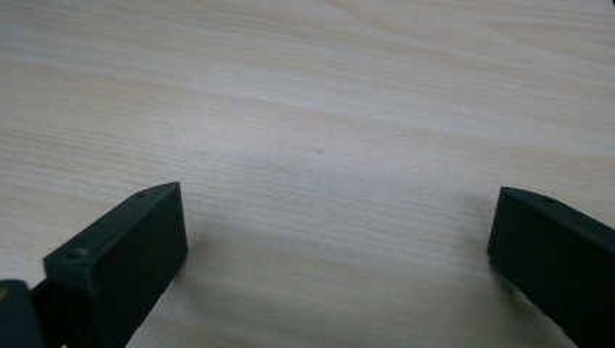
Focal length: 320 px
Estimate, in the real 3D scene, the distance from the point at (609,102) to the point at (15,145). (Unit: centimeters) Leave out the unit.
15.8
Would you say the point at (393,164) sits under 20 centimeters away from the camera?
Yes.
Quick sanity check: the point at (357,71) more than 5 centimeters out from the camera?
Yes.
